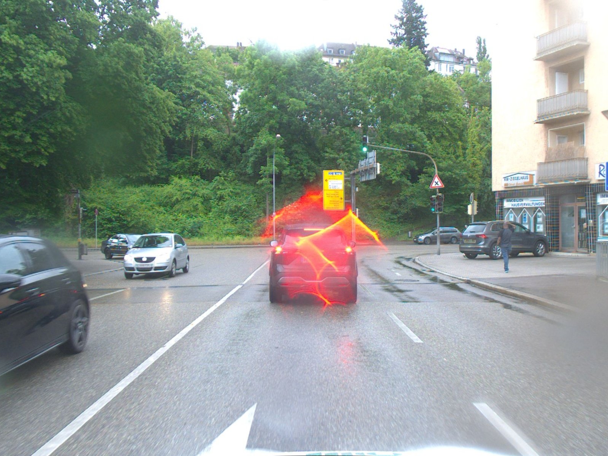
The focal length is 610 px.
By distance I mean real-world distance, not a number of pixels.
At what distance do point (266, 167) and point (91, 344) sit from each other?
52.3m

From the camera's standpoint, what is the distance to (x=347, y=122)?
201 ft

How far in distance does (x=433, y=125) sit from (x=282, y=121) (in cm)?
1839

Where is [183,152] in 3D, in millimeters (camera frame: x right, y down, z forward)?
(-13556, -8058, 69577)

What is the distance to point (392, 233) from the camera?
63.5 m

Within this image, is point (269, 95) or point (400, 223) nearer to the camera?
point (269, 95)

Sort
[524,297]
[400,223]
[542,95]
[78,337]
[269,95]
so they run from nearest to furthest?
[78,337]
[524,297]
[542,95]
[269,95]
[400,223]

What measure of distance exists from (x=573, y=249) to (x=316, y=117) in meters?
37.0

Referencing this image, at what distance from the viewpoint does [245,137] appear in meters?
64.7

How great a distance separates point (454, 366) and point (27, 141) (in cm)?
1946

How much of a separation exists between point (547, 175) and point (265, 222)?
35.9 m

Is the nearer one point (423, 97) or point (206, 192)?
point (206, 192)

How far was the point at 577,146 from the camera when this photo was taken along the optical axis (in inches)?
1146

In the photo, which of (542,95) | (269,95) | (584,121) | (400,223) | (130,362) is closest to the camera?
(130,362)

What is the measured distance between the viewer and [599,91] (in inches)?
1028

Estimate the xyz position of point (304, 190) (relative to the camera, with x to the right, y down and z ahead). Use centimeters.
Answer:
(4, -363, 6283)

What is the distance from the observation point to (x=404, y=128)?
6325 cm

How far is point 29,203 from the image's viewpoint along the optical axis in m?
26.9

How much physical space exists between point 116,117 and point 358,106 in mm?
39486

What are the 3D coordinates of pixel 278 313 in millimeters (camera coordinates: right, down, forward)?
(-476, 1526, 11521)

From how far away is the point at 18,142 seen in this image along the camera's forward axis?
873 inches

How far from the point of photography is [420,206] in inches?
2438

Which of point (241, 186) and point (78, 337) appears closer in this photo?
point (78, 337)
